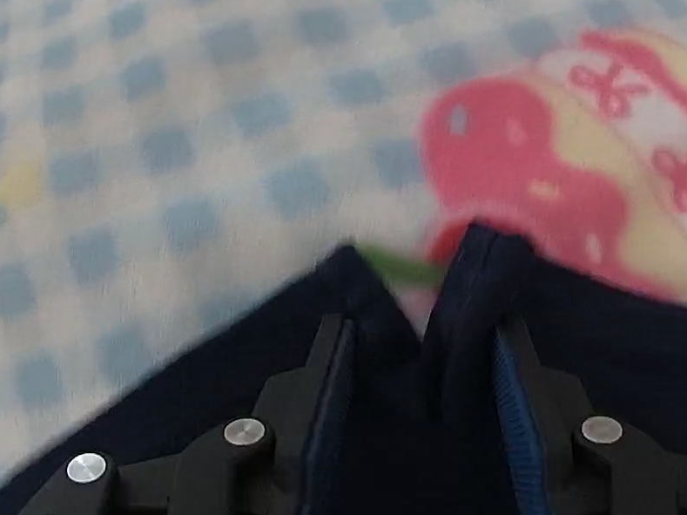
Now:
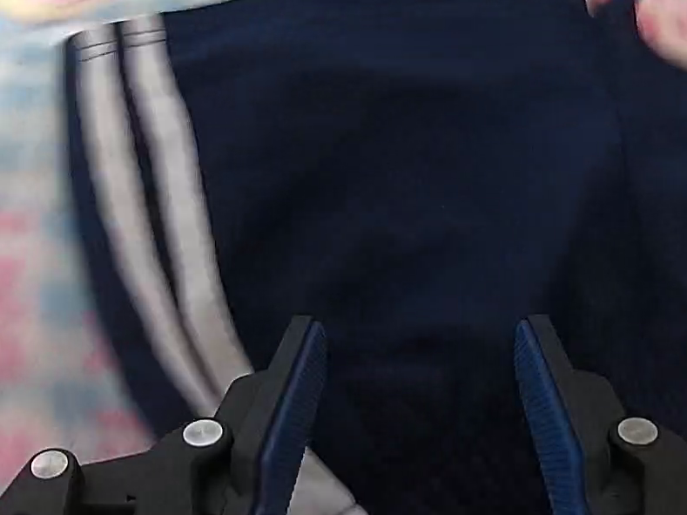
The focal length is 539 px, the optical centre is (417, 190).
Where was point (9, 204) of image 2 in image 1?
out of view
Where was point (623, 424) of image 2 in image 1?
on the gripper
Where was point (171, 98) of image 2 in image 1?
out of view
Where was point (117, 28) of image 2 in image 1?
out of view
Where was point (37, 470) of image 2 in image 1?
on the gripper
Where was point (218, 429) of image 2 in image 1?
on the gripper
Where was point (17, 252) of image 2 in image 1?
out of view
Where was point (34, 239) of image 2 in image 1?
out of view
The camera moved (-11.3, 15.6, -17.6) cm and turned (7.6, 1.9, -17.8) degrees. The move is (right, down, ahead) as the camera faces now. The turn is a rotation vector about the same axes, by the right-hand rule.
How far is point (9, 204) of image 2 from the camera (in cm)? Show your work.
In image 1: out of view, so can't triangulate
Depth: about 13.4 cm
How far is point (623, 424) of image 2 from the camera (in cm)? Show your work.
In image 1: it moves with the camera, so can't triangulate
Depth: about 7.5 cm
